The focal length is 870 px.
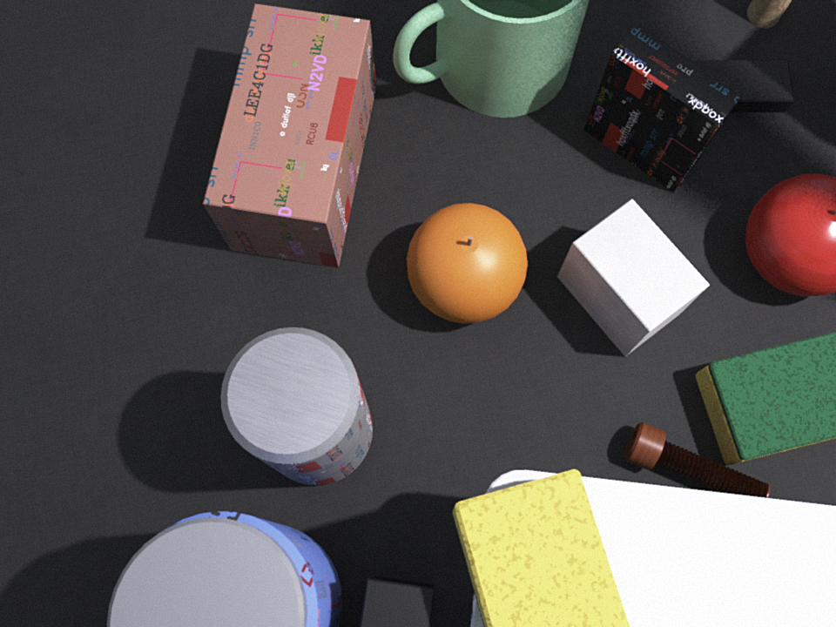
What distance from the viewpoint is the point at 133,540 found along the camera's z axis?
1.679ft

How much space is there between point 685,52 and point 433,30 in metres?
0.17

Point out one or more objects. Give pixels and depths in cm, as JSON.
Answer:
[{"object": "can", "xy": [298, 406], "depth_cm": 41.0}]

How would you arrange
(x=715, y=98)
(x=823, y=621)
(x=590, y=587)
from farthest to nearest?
(x=715, y=98) > (x=823, y=621) > (x=590, y=587)

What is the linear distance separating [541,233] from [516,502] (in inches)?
8.97

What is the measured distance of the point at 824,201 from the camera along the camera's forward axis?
49.6cm

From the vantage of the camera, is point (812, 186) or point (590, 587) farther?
point (812, 186)

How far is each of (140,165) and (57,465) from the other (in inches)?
7.88

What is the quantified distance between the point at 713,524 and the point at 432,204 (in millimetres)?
265

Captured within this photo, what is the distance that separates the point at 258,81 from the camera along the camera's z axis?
0.51 metres

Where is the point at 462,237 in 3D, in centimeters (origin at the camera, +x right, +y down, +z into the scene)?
(2.5, -4.3, 49.3)

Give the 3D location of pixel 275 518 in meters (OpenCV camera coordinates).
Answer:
(-0.084, 0.121, 0.515)

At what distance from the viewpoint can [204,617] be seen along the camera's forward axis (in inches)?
14.25

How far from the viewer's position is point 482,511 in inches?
15.04

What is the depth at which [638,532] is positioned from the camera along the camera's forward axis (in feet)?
1.37

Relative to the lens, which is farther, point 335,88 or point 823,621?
point 335,88

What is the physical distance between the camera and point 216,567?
0.37 m

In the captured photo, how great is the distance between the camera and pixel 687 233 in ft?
1.85
